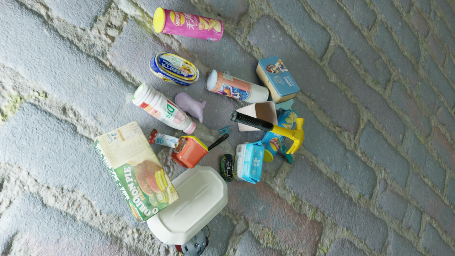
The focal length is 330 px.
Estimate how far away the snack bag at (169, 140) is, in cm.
92.1
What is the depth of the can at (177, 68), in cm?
97.1
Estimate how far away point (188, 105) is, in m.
0.977
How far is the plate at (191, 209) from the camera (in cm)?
93.4
